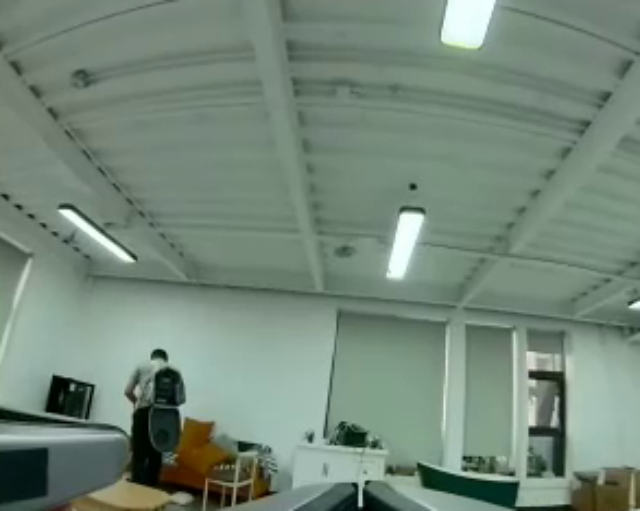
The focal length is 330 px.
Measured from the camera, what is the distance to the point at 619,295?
9.880ft

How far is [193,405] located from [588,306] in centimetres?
536.4

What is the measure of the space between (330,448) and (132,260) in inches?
121.39

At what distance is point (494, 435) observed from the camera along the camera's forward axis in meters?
3.579

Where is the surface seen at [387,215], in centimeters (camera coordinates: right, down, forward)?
(60.7, -37.6, 298.0)

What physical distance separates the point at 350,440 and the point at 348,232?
2.249 m

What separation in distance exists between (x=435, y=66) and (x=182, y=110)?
1.624 meters

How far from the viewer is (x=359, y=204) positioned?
292.1 cm

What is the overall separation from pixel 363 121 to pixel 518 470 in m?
4.496

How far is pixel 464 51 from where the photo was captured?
1546mm

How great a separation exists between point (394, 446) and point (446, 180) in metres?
3.209

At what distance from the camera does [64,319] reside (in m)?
4.303

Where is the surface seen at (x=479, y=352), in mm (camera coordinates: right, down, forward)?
(2211, 1303, 4090)

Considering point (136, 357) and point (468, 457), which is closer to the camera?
point (468, 457)

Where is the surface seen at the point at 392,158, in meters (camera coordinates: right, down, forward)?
(0.504, -0.708, 2.346)

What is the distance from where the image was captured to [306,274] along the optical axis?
4.396 meters

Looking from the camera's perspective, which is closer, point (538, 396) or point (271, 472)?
point (271, 472)

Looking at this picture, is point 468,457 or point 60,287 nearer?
point 468,457

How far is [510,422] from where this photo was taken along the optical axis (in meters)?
3.639

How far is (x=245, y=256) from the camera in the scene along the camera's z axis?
4.159 metres

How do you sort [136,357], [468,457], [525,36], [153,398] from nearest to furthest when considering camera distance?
[525,36], [153,398], [468,457], [136,357]

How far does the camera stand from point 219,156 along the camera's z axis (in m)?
2.597

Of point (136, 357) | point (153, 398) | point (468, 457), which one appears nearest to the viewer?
point (153, 398)
